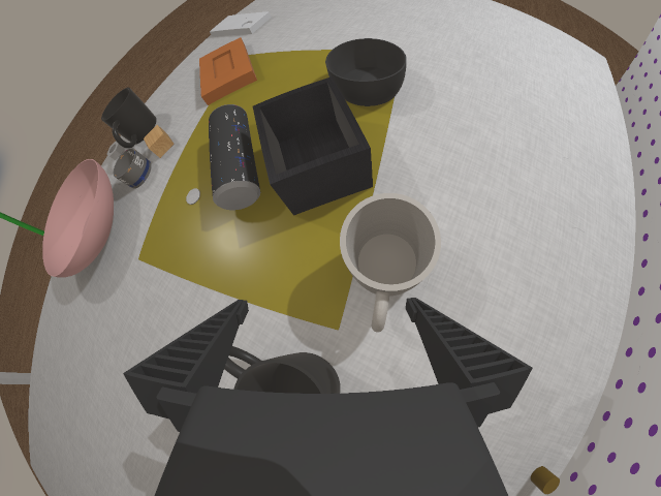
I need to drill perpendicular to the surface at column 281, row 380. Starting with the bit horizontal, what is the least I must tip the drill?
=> approximately 90 deg
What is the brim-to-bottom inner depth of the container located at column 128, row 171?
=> approximately 34 millimeters
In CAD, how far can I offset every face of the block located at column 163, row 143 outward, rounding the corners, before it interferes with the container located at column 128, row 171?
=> approximately 18 millimeters
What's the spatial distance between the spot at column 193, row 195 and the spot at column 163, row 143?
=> approximately 127 millimeters
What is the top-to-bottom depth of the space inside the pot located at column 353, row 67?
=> approximately 47 millimeters
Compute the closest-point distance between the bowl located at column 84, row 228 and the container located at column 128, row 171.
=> approximately 11 millimeters
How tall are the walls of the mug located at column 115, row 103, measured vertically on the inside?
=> approximately 81 millimeters
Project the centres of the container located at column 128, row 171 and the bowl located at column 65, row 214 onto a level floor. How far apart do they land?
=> approximately 132 millimeters
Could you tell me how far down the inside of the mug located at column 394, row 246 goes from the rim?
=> approximately 71 millimeters
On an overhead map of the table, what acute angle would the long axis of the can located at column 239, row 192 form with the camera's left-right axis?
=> approximately 73 deg
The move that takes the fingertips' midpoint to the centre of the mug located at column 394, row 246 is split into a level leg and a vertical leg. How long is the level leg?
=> approximately 60 millimeters
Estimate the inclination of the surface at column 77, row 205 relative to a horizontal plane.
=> approximately 49 deg
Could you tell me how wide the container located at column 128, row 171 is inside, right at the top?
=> approximately 50 millimeters
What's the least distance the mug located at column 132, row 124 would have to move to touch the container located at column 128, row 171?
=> approximately 13 millimeters
